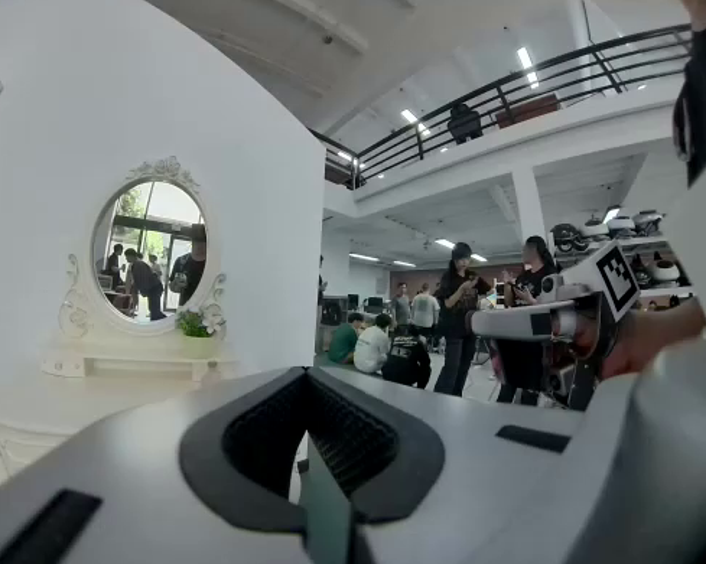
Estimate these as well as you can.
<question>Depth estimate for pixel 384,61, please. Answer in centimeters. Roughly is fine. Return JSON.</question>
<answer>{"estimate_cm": 313}</answer>
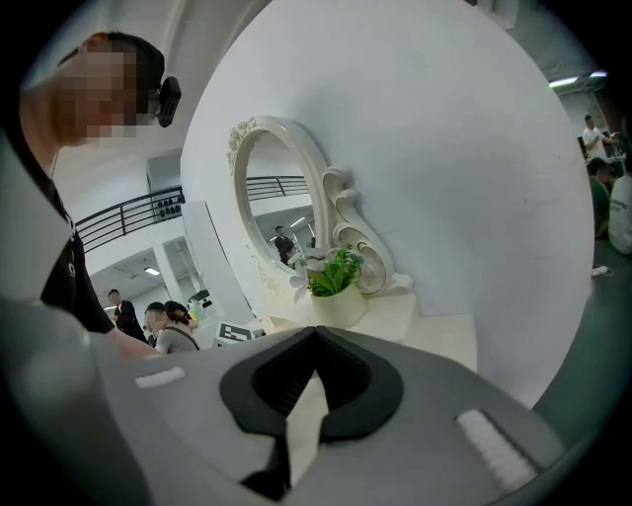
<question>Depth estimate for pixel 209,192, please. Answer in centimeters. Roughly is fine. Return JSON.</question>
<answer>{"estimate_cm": 110}</answer>
